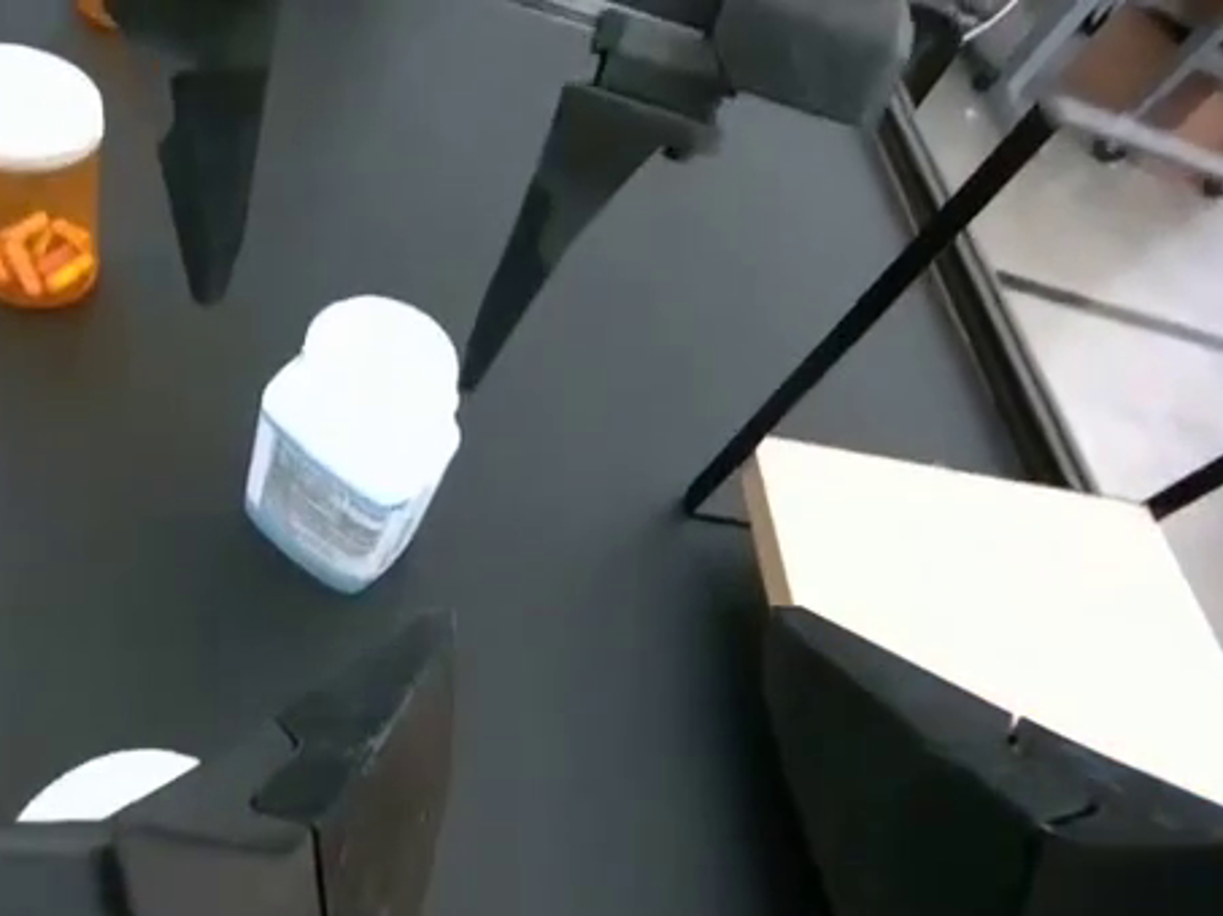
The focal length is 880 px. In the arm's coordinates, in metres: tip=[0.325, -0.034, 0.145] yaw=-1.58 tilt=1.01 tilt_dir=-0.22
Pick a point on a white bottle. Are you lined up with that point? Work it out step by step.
White bottle: pixel (355, 441)
Where the gripper would land if lowered straight down: (374, 888)
Gap right in the image ≈ -0.027 m
Gap up in the image ≈ 0.092 m
Image right, in the arm's axes = (cos(yaw), sin(yaw)) = (cos(-1.58), sin(-1.58)) = (-0.009, -1.000)
Image up, in the arm's axes = (-sin(yaw), cos(yaw)) = (1.000, -0.009)
Move = gap right × image right + gap up × image up = -0.027 × (-0.009, -1.000) + 0.092 × (1.000, -0.009) = (0.092, 0.026) m
Target = tip + move = (0.325, -0.034) + (0.092, 0.026) = (0.417, -0.008) m
Distance to move = √(0.092² + 0.026²) = 0.096 m
Lined up (within 0.02 m)? 0.096 ≥ 0.02, so no
